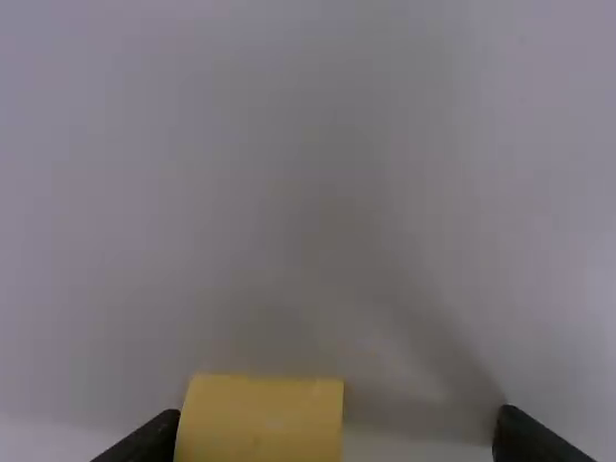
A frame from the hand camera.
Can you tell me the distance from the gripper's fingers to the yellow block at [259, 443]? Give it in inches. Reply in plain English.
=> Right now, the yellow block at [259, 443] is 0.8 in from the gripper tips.
